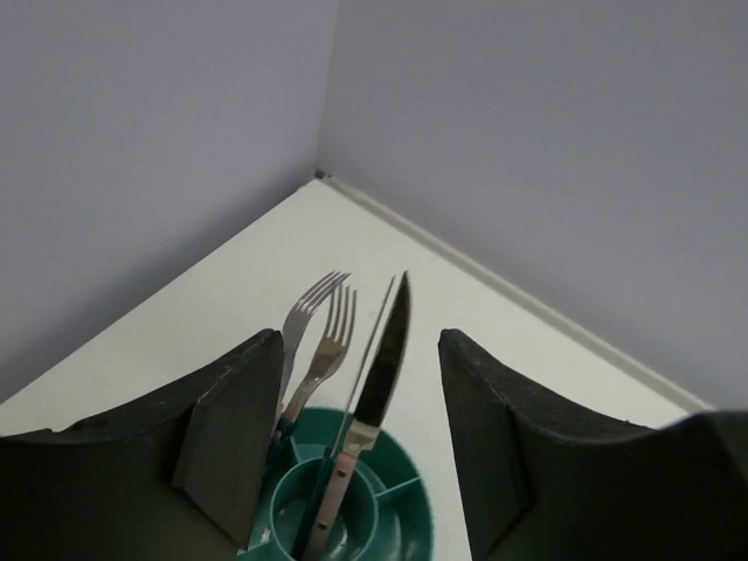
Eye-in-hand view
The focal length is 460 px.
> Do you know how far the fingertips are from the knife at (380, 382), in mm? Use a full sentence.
Distance from the claw tips to the knife at (380, 382) is estimated at 103 mm.
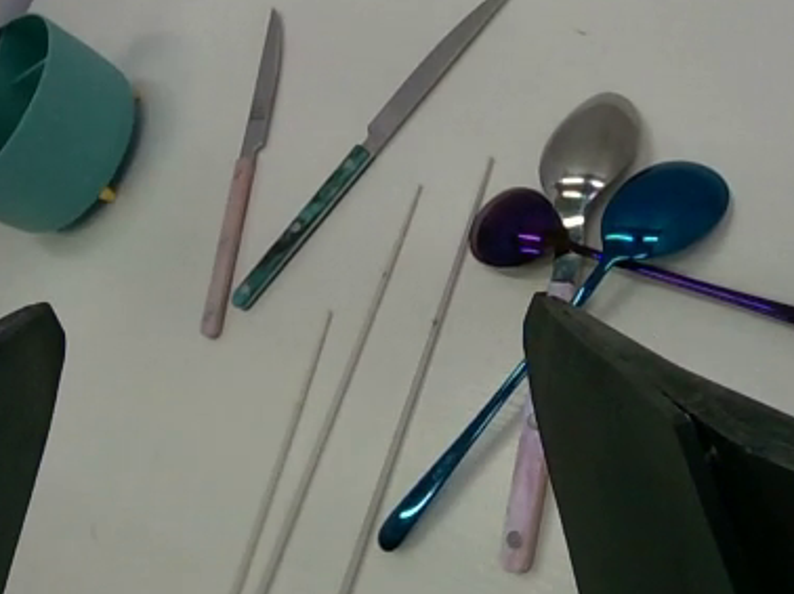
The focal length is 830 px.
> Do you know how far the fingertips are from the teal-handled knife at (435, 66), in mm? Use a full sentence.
Distance from the claw tips to the teal-handled knife at (435, 66) is estimated at 321 mm.
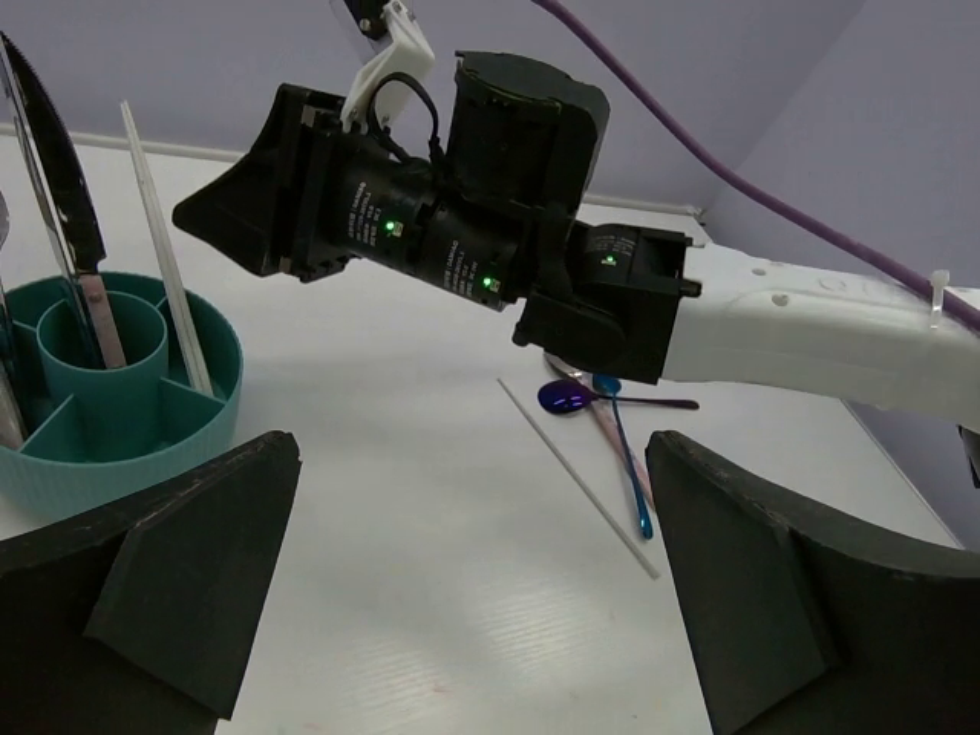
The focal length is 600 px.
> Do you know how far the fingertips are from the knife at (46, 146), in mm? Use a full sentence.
Distance from the claw tips to the knife at (46, 146) is estimated at 289 mm.
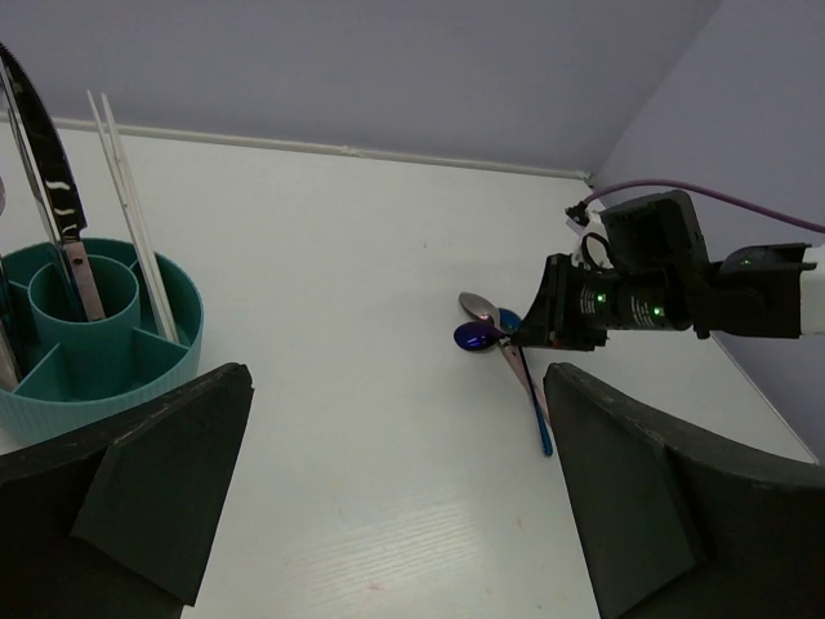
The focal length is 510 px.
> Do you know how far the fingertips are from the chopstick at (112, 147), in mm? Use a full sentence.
Distance from the claw tips to the chopstick at (112, 147) is estimated at 352 mm.
